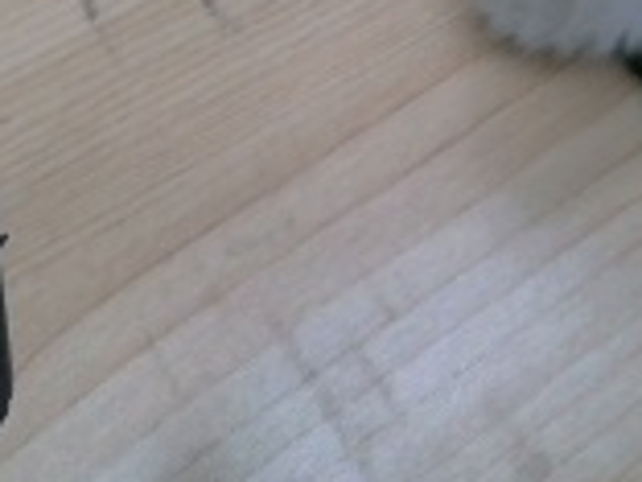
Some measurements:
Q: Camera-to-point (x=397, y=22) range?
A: 16.5 cm
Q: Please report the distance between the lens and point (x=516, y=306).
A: 14.3 cm
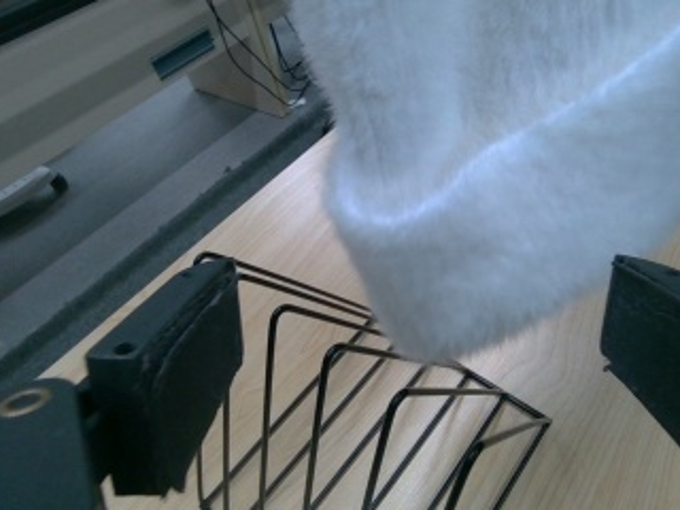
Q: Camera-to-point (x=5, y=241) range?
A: 157.8 cm
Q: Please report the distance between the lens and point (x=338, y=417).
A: 34.2 cm
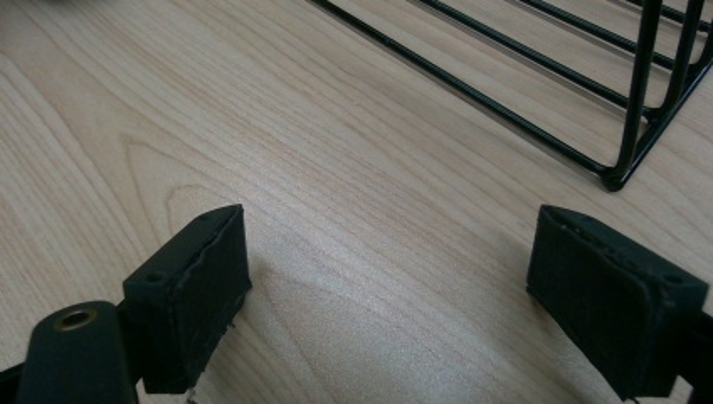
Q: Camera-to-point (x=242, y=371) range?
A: 9.0 cm
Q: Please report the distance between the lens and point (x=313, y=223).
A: 10.9 cm
